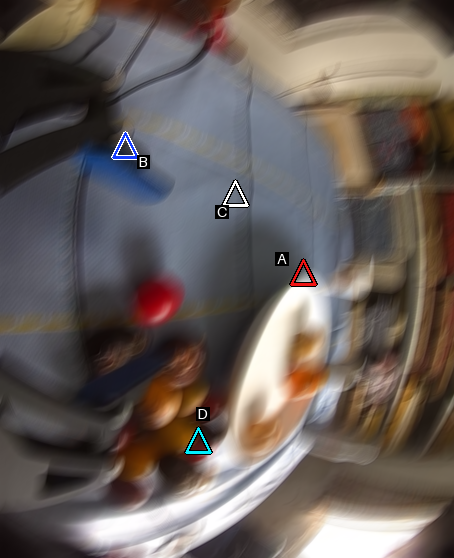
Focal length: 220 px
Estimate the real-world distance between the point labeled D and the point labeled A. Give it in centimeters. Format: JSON {"estimate_cm": 28.1}
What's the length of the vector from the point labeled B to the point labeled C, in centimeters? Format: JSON {"estimate_cm": 15.9}
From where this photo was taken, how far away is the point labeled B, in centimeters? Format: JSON {"estimate_cm": 6.9}
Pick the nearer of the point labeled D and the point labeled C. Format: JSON {"estimate": "point labeled D"}
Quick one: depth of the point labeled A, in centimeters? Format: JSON {"estimate_cm": 33.1}
